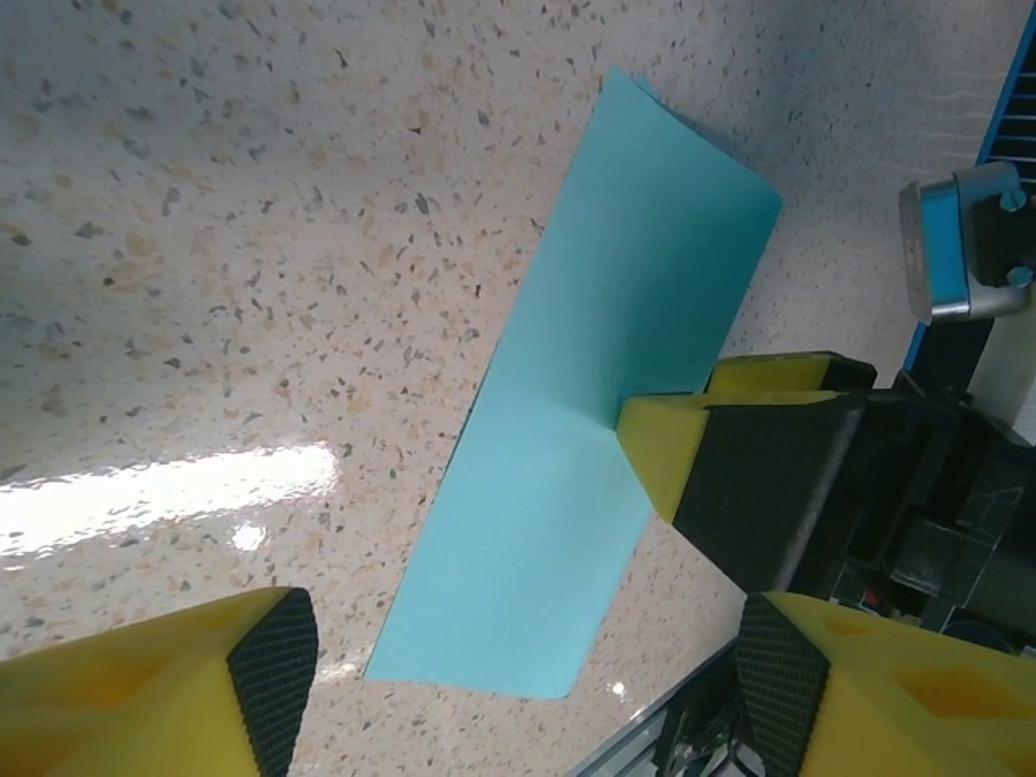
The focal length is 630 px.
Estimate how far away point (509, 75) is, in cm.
15.2
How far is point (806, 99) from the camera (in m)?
0.271
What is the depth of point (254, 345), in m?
0.127
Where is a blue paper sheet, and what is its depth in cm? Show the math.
Pixel: (656, 235)
Opposite edges: (466, 685), (697, 136)
Apparent size = √((697 - 466)² + (685 - 136)²) = 596 px
Real size ≈ 20.8 cm
Depth = focal length × real size / apparent size = 630 × 20.8 / 596 = 22.0 cm
